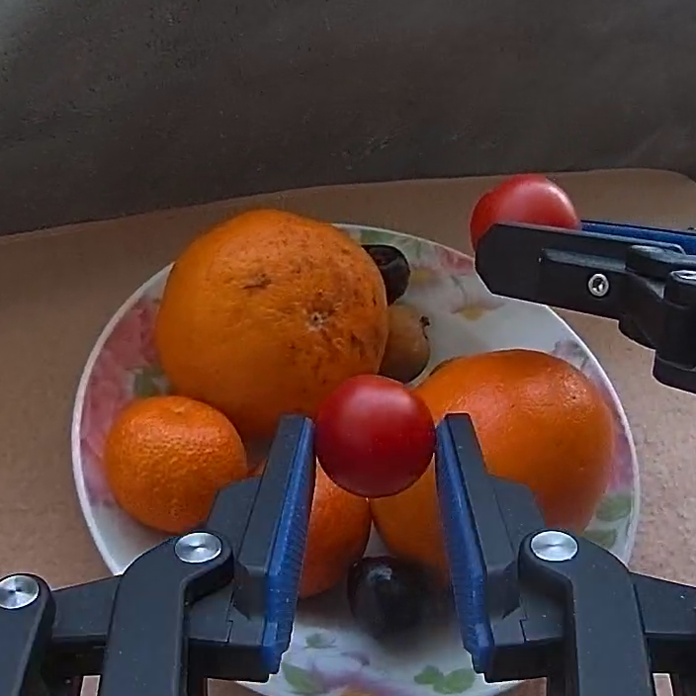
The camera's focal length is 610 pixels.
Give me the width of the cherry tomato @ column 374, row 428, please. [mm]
24 millimeters.

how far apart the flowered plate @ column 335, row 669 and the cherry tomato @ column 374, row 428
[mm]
70 millimeters.

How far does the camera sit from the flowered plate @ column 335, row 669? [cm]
12.7 centimeters.

